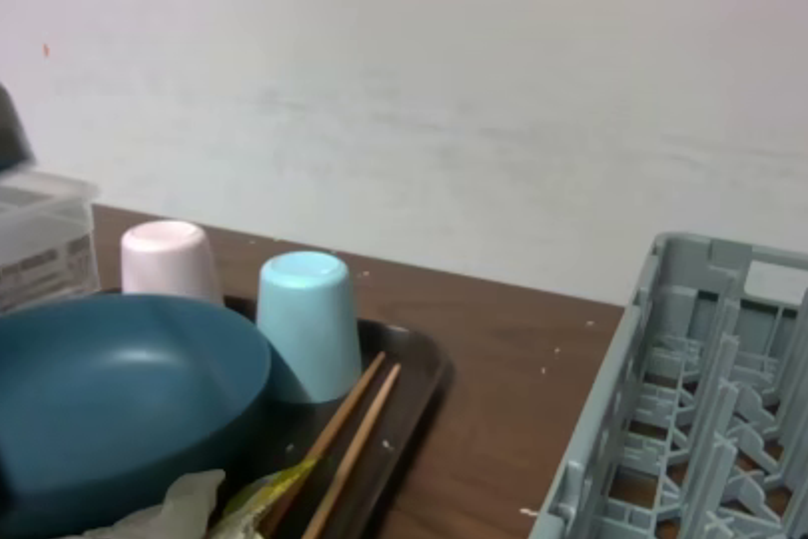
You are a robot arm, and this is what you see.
Given the white cup at x=166, y=248, is the light blue cup at x=308, y=320 left or right of it in the image? right
Is the width of the light blue cup at x=308, y=320 too great for fingers that open to 2.5cm? Yep.
